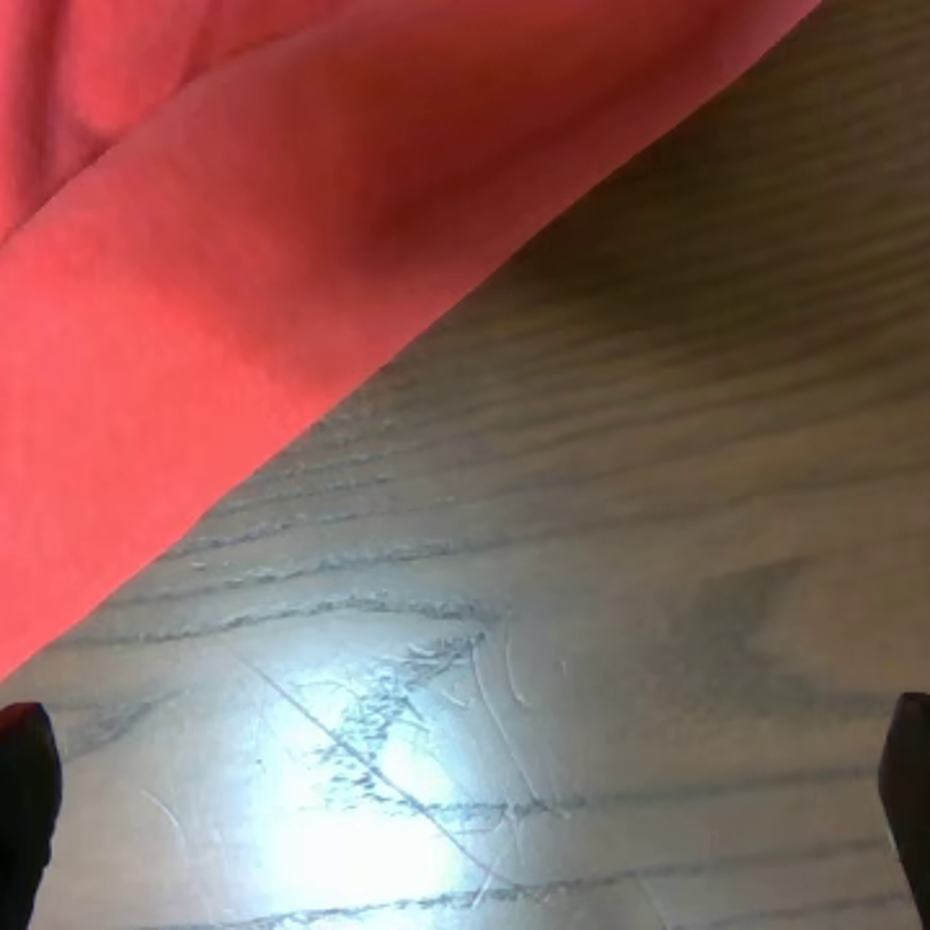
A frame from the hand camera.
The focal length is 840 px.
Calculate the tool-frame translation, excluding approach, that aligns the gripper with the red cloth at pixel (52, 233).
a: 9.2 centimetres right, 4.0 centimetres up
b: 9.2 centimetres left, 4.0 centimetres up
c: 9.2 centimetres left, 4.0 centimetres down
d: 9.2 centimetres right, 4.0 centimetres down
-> b
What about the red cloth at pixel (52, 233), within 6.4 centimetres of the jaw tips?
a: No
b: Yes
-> a
